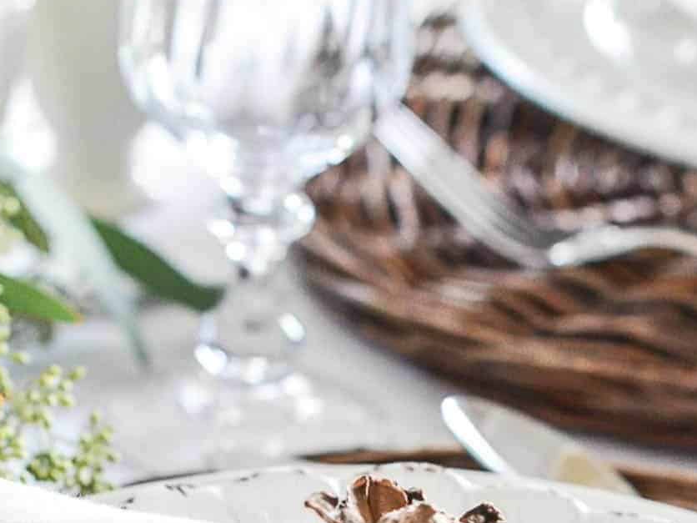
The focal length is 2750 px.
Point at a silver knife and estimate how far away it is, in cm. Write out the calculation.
Location: (525, 445)
Edges: (441, 410), (634, 490)
Apparent size = √((634 − 441)² + (490 − 410)²) = 209 px
Actual size ≈ 4.4 cm
Depth = focal length × actual size ÷ apparent size = 2750 × 4.4 ÷ 209 = 57.9 cm
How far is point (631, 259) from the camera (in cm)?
68.9
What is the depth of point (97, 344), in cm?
70.2
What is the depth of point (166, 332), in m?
0.71
